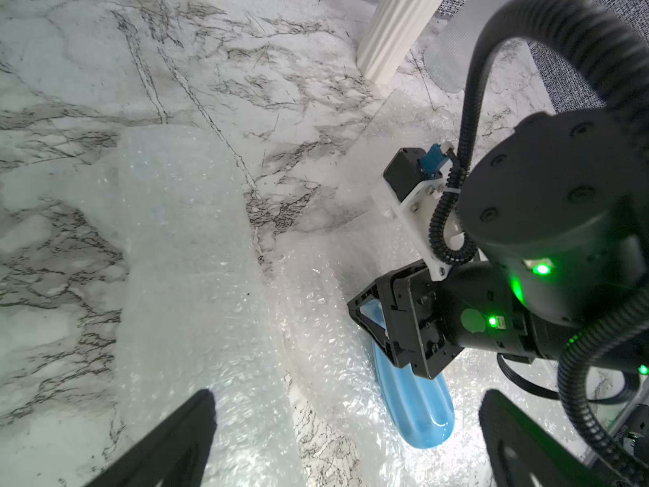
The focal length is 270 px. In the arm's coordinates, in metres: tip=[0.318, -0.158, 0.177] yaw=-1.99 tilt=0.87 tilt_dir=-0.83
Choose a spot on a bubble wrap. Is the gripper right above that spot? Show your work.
Bubble wrap: pixel (198, 328)
Where the gripper would land: (281, 373)
Error right in the image ≈ -0.052 m
Error up in the image ≈ 0.025 m
Image right, in the arm's axes = (cos(yaw), sin(yaw)) = (cos(-1.99), sin(-1.99)) = (-0.407, -0.913)
Image up, in the arm's axes = (-sin(yaw), cos(yaw)) = (0.913, -0.407)
Move = error right * image right + error up * image up = -0.052 * (-0.407, -0.913) + 0.025 * (0.913, -0.407) = (0.044, 0.037) m
Goal = tip + move = (0.318, -0.158) + (0.044, 0.037) = (0.362, -0.121) m
Length of the move = sqrt(0.044^2 + 0.037^2) = 0.057 m
Lined up (within 0.02 m)? 0.057 >= 0.02, so no
